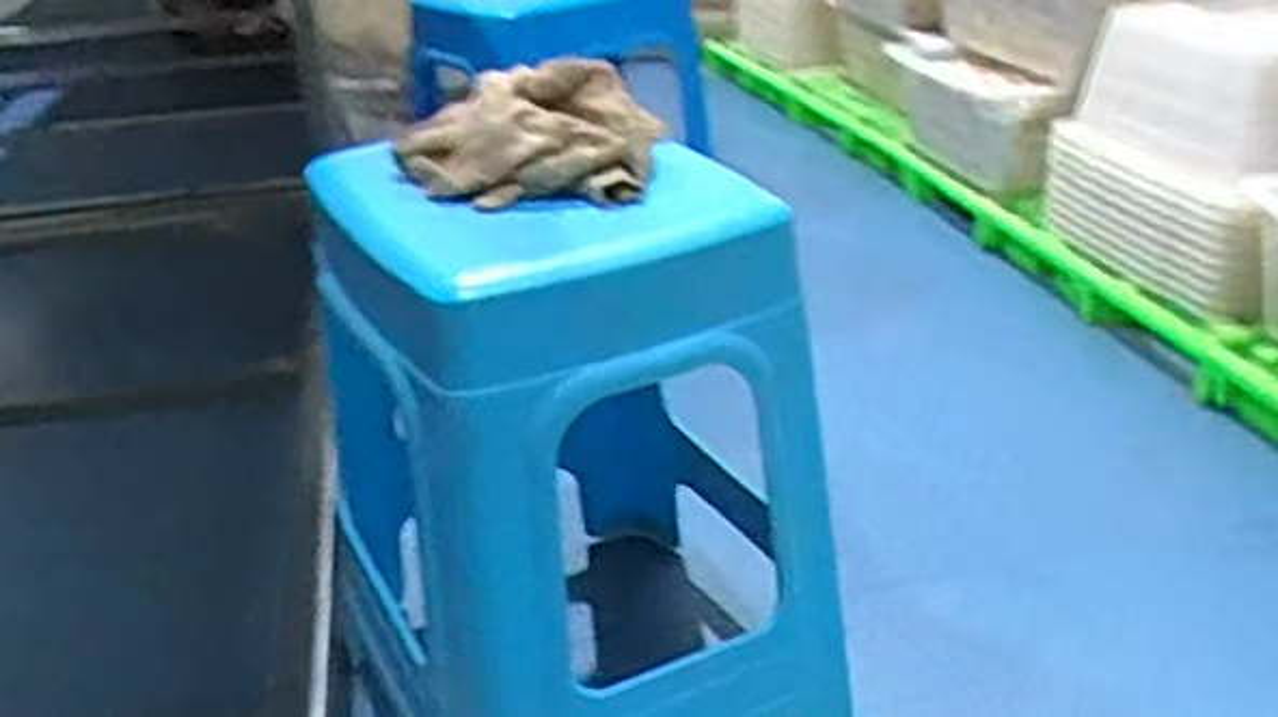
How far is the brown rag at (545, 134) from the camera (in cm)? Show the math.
Endpoints: (394, 141), (664, 126)
Physical size ≈ 19.8 cm
Apparent size = √((664 - 394)² + (141 - 126)²) = 270 px
Focal length ≈ 1230 px
Distance from the camera = focal length × physical size / apparent size = 1230 × 19.8 / 270 = 90.2 cm
